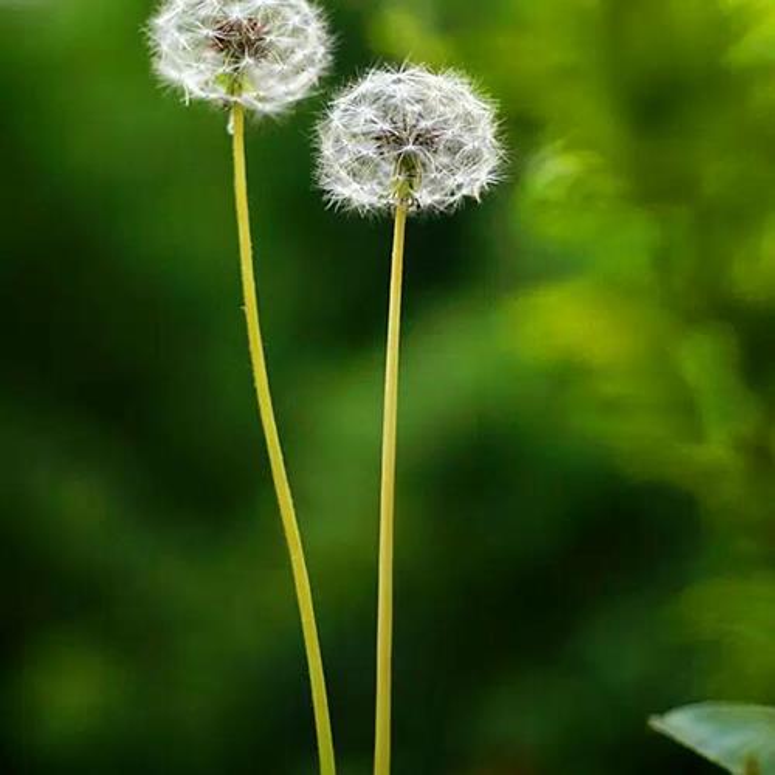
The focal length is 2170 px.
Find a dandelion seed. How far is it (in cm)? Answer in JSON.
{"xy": [408, 143], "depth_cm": 52.4}
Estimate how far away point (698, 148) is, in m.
0.60
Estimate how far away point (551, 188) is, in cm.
60.7
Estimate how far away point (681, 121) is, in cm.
60.6
